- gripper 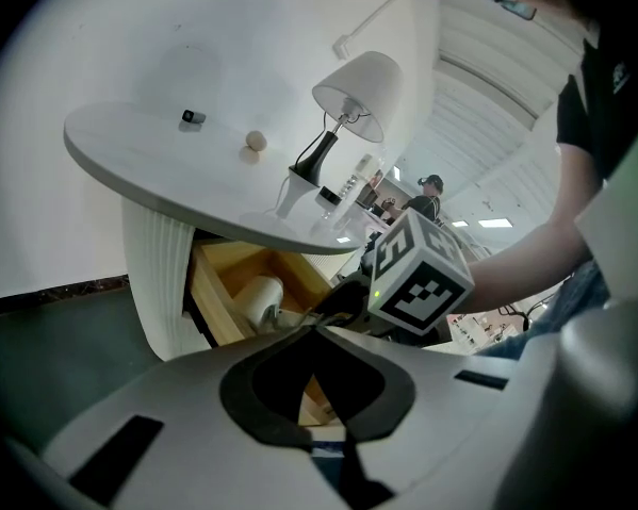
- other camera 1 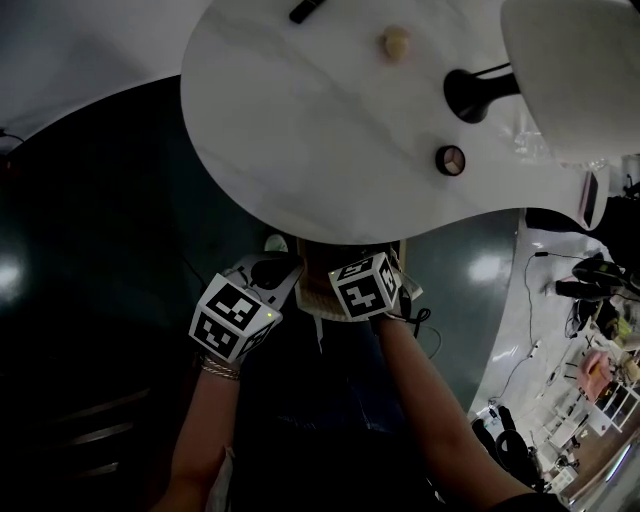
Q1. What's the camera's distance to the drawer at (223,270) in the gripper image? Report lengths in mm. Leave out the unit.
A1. 280

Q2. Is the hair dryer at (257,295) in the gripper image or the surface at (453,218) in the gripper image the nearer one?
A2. hair dryer at (257,295) in the gripper image

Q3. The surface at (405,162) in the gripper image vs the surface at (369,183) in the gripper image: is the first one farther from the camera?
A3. yes

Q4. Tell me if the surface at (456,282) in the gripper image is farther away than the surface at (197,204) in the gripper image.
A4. yes

